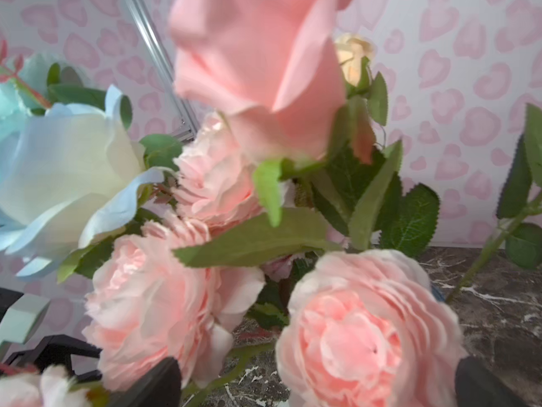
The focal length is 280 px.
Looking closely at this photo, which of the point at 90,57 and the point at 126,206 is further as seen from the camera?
the point at 90,57

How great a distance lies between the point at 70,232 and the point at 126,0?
907 mm

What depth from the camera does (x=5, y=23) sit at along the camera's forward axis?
0.691 m

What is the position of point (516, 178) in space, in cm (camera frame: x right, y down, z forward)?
(15.2, -1.5, 15.1)

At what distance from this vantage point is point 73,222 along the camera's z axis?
0.495 feet

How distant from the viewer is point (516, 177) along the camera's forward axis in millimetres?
151

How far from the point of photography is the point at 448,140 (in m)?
0.537

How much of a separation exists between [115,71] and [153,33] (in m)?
0.149

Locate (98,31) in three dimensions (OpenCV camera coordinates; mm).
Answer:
(-425, -406, 807)

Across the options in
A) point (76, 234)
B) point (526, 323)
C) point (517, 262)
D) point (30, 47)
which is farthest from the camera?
point (30, 47)

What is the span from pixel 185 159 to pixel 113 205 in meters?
0.037

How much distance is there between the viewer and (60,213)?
0.473ft

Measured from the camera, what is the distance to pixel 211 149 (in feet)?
0.460

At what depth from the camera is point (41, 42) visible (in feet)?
2.395

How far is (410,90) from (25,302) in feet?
2.086

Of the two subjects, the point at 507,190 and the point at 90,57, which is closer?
the point at 507,190

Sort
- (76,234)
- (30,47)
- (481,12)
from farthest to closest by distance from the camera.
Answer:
(30,47) > (481,12) > (76,234)

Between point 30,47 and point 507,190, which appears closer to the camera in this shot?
point 507,190

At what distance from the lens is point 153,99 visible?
898 mm

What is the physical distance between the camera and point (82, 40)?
30.78 inches

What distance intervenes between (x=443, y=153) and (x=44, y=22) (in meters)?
0.930

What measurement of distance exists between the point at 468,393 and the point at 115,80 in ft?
3.127

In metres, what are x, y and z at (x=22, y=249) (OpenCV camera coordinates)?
(-0.108, 0.020, 0.145)
